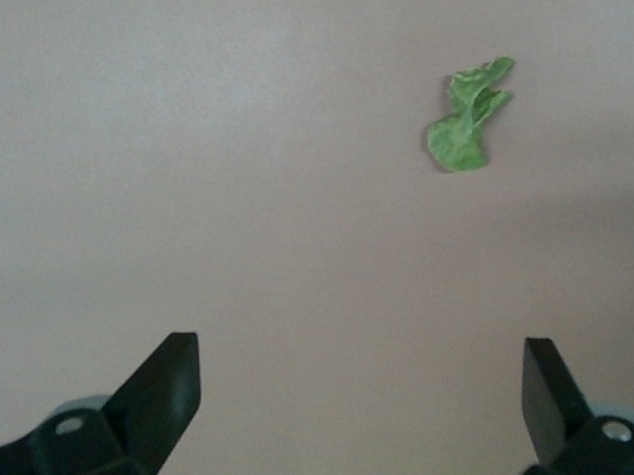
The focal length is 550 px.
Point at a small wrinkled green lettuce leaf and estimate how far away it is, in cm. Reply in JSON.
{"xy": [457, 135], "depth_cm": 57.2}
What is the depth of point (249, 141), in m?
0.606
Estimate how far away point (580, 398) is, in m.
0.120
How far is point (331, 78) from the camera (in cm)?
59.6
